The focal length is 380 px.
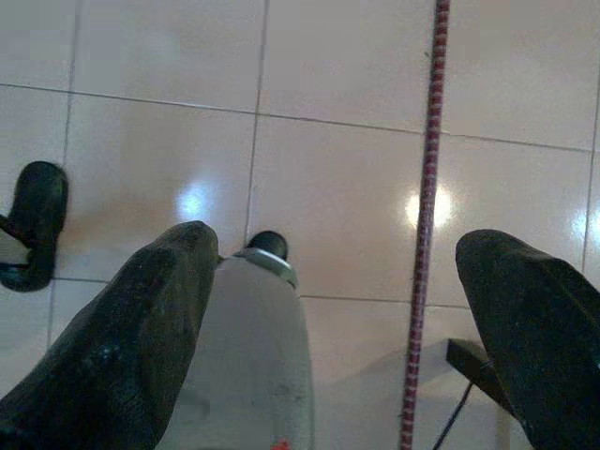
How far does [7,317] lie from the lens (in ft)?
1.901

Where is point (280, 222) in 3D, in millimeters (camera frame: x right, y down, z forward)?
(-28, 3, 617)

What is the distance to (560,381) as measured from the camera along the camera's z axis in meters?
0.063

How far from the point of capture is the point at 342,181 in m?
0.621

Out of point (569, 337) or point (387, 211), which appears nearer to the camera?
point (569, 337)

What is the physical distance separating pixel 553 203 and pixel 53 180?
826 mm

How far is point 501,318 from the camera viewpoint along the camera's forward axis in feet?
0.263

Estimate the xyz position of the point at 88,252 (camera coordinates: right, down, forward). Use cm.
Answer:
(-33.1, 5.1, 59.1)

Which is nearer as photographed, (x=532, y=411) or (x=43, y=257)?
(x=532, y=411)

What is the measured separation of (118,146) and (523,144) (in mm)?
679

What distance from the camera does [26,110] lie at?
0.579 m

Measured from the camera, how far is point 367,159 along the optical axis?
0.622 meters

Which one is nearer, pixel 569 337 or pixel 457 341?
pixel 569 337

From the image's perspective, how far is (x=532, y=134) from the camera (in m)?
0.645

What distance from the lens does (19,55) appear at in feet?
1.886

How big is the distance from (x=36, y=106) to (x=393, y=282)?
0.637 metres

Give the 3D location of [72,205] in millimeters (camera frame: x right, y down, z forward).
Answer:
(-355, -23, 589)

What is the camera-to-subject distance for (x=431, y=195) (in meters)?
0.627

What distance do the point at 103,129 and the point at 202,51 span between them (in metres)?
0.200

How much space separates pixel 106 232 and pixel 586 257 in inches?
32.46

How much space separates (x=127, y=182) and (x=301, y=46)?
0.354 m
